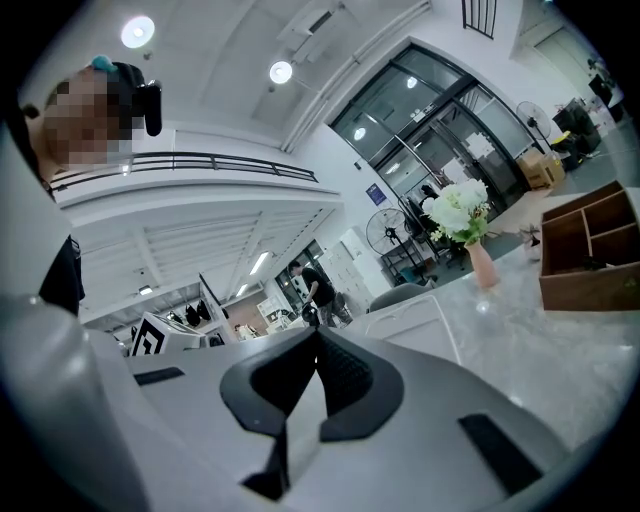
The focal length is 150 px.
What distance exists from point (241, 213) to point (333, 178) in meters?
2.519

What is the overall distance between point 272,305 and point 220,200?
4.373 metres

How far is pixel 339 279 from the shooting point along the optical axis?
3822 mm

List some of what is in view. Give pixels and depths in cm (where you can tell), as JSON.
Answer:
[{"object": "flowers", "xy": [457, 212], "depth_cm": 24.6}, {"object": "box", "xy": [589, 254]}, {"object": "tray", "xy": [410, 321], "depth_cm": 30.2}]

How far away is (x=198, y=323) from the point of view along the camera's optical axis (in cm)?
134.6

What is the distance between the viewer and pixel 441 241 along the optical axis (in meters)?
1.870

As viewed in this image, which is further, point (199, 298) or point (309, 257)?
point (309, 257)

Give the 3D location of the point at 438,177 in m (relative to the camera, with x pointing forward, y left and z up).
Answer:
(2.393, -2.384, 1.540)

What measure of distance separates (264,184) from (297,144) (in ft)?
9.638

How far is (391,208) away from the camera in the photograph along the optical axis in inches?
120.44

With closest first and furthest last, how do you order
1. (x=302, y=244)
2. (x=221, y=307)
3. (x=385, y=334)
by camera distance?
1. (x=385, y=334)
2. (x=221, y=307)
3. (x=302, y=244)

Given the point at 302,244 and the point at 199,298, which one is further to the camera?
the point at 302,244

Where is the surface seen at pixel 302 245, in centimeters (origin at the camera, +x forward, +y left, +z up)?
(472.2, 55.5, 26.3)

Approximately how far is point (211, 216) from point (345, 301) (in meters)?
3.482

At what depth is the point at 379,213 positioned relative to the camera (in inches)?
126.15

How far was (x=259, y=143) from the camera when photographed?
3.503 meters

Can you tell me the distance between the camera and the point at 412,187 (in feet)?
8.995

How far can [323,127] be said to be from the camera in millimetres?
3510
